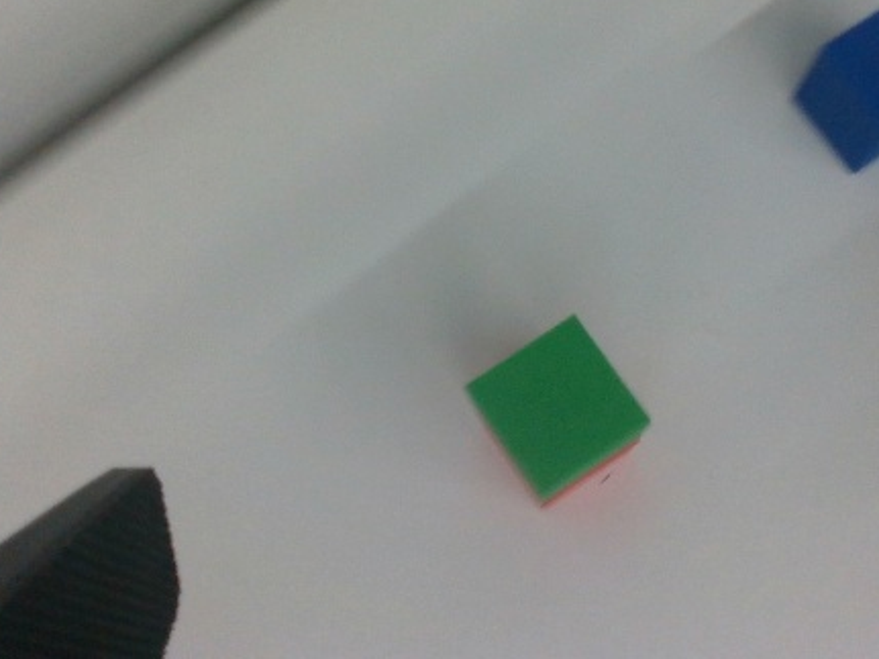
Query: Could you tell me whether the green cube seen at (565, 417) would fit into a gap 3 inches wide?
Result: yes
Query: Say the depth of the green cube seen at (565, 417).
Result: The depth is 0.318 meters.
